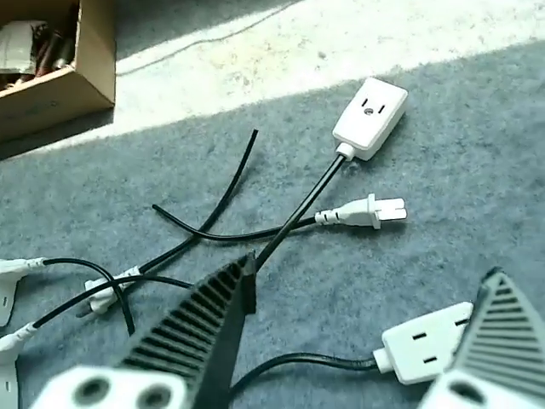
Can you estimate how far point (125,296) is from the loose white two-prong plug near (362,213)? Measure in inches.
6.7
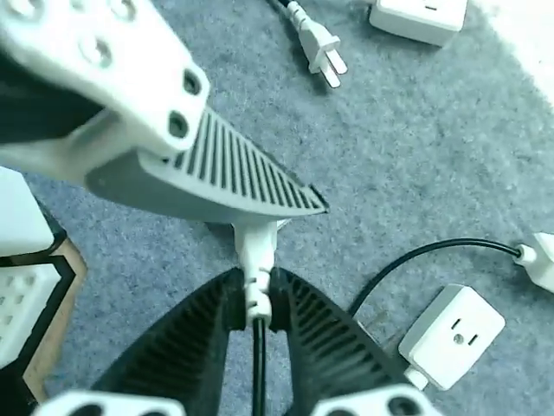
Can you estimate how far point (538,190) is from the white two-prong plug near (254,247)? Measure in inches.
7.4
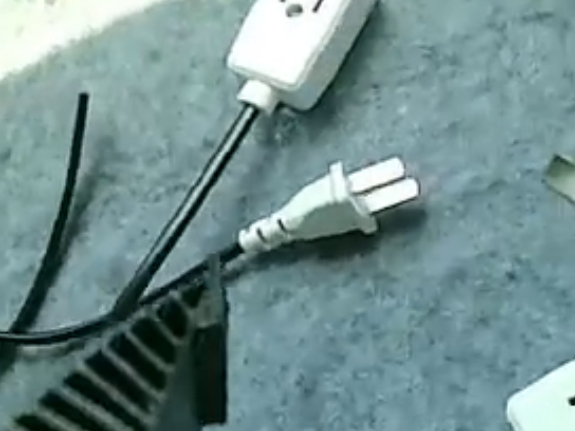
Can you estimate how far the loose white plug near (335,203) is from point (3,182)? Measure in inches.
4.6
